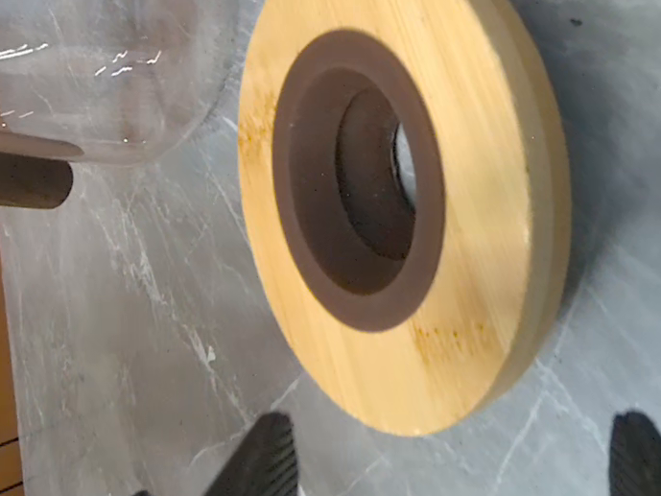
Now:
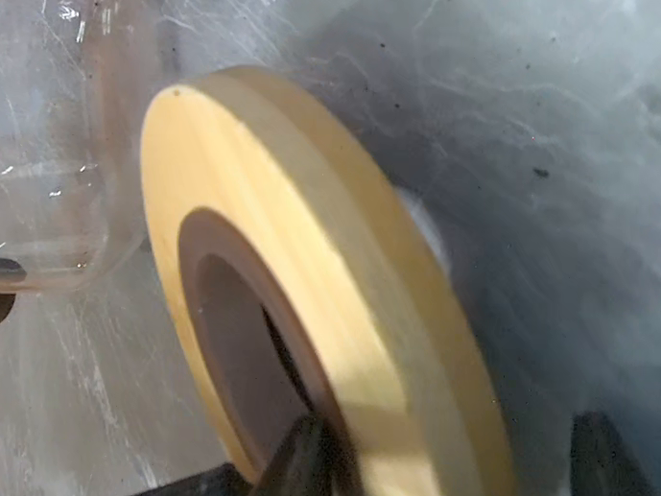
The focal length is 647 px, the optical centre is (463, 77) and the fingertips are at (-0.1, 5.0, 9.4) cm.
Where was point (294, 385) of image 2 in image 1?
[347, 209]
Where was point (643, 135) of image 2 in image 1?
out of view
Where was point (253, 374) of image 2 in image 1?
[321, 202]
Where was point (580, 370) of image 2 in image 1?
[603, 179]
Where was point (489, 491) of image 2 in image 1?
[555, 250]
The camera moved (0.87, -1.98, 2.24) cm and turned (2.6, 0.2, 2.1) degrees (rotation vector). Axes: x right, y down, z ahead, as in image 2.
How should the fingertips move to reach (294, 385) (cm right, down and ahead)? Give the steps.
Match in image 1: (347, 209)
Lens distortion: small
Without the rotation = (347, 209) rotated by (-2.6, -0.2, -2.1) degrees = (349, 244)
Shift in y = 244 - 385 = -141 px
Pixels from centre = 244 - 77 = 167 px
Depth = (focal length × move down - pixels from centre × move ahead) / shift = (647 × (-1.98) - 167 × 2.24) / (-141) = (-1281.06 - 374.08) / (-141) = -1655.14 / (-141) = 11.7 cm
Right of the camera ≈ -3.1 cm
Down from the camera ≈ 5.2 cm
Offset = (right, down, depth) - fingertips = (-3.1, 5.2, 11.7) - (-0.1, 5.0, 9.4) = (-3.0, 0.2, 2.3) cm
Between the fingers? no
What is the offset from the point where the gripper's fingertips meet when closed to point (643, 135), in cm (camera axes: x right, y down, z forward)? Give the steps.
Match in image 1: out of view, so can't triangulate
Depth ≈ 9.2 cm
Right of the camera = (x - centre x) × depth / focal length = (643 - 463) × 9.2 / 647 = 2.6 cm
Down from the camera = (y - centre y) × depth / focal length = (135 - 77) × 9.2 / 647 = 0.8 cm
Offset = (right, down, depth) - fingertips = (2.6, 0.8, 9.2) - (-0.1, 5.0, 9.4) = (2.7, -4.2, -0.2) cm
Between the fingers? no
